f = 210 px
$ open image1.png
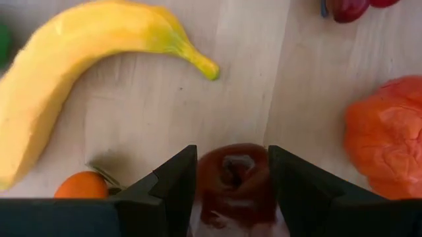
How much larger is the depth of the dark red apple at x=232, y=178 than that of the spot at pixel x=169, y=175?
About 3.7 centimeters.
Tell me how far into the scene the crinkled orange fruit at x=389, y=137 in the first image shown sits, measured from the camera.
About 10.9 centimeters.
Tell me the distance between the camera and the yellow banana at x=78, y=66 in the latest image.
About 13.1 centimeters.
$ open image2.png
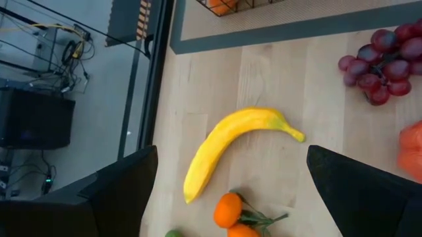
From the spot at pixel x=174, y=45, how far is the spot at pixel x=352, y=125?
About 31.6 centimeters.
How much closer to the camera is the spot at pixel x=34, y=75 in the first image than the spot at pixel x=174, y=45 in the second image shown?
27.5 centimeters.
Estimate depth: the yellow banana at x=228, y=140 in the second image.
About 28.8 centimeters.
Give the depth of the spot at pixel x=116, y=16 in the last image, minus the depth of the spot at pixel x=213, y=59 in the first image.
185.4 centimeters.
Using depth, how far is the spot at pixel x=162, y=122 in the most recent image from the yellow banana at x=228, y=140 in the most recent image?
About 15.1 centimeters.
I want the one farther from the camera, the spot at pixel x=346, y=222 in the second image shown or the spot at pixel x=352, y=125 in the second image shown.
The spot at pixel x=352, y=125 in the second image shown.
